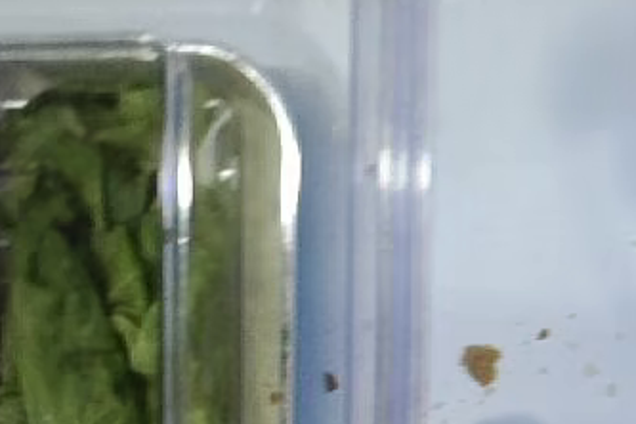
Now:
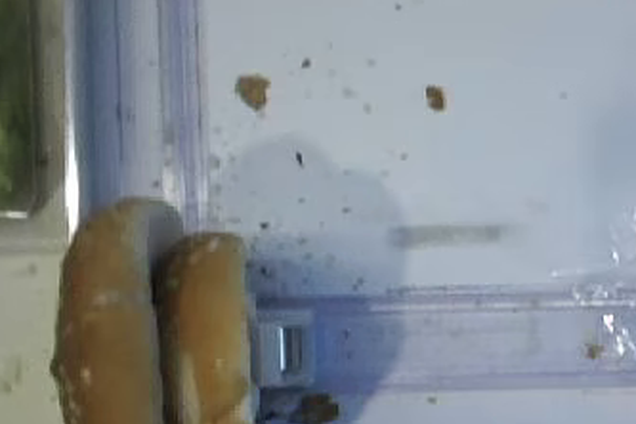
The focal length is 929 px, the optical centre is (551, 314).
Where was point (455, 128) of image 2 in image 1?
out of view
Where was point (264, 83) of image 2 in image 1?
[494, 354]
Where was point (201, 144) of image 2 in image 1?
[418, 421]
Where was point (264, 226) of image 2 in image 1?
out of view
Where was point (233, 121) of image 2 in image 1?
[457, 396]
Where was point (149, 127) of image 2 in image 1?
[360, 398]
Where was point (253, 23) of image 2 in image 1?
[483, 288]
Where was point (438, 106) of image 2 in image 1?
out of view
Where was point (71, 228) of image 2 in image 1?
out of view
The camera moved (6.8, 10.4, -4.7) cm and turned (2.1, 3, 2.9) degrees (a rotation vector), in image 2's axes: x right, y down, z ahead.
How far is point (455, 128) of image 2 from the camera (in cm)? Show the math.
Same point in image 1: out of view, so can't triangulate
Estimated depth: about 32.2 cm
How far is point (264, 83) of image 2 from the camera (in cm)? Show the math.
Same point in image 1: (494, 354)
Lens distortion: small
Corrected for the turn = (494, 354) rotated by (-2.1, -3, -2.9) degrees = (448, 393)
Shift in y = 393 - 83 = 310 px
Pixels from centre = 393 - 314 = 79 px
Depth = (focal length * move down - pixels from centre * move ahead) / shift = (929 * 10.4 - 79 * (-4.7)) / 310 = (9661.6 - (-371.3)) / 310 = 10032.9 / 310 = 32.4 cm
